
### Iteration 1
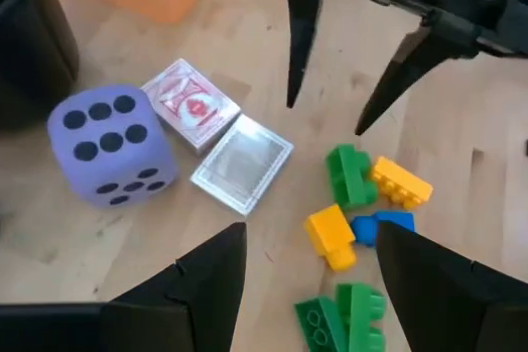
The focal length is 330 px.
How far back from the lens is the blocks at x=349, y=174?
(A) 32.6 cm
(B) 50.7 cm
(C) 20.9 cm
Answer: A

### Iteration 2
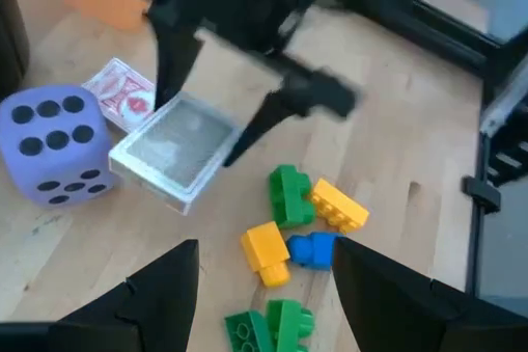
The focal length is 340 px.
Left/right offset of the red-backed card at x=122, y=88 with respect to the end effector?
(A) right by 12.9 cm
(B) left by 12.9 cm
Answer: B

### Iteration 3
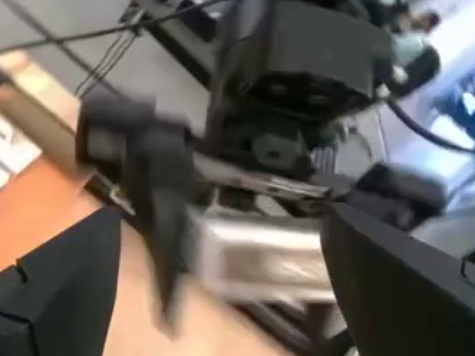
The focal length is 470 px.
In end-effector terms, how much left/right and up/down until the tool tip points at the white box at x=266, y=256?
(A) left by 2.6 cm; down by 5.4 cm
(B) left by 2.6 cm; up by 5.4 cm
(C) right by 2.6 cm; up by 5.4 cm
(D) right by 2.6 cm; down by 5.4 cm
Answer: D
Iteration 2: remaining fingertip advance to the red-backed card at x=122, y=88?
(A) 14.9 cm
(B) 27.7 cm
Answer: B
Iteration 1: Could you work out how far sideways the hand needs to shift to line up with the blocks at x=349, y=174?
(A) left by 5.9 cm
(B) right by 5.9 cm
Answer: B
